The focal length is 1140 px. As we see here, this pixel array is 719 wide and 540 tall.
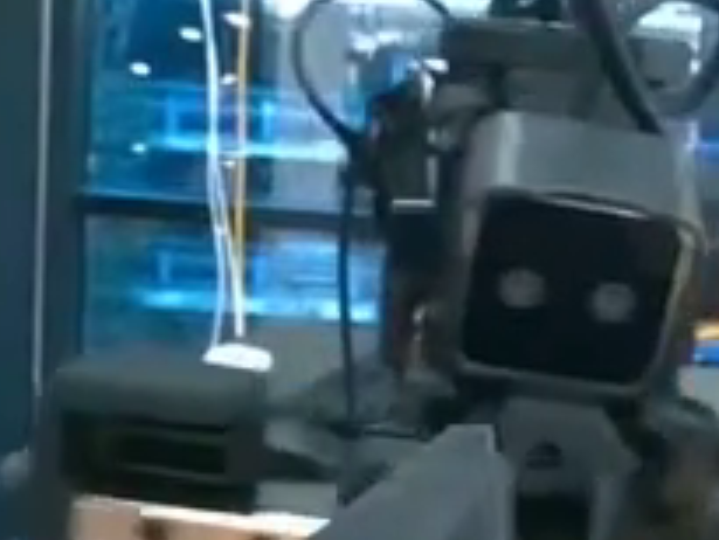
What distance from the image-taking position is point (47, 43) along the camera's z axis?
10.087 ft

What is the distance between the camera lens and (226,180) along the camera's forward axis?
3.252 metres

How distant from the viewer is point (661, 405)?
0.211 meters

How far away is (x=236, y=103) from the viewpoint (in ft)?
10.509

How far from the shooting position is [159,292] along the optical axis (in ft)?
11.205

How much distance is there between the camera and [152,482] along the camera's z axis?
22.2cm

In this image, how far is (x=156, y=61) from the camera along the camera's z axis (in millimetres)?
3324

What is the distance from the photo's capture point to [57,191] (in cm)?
337.3

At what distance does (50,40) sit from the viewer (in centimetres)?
322.2
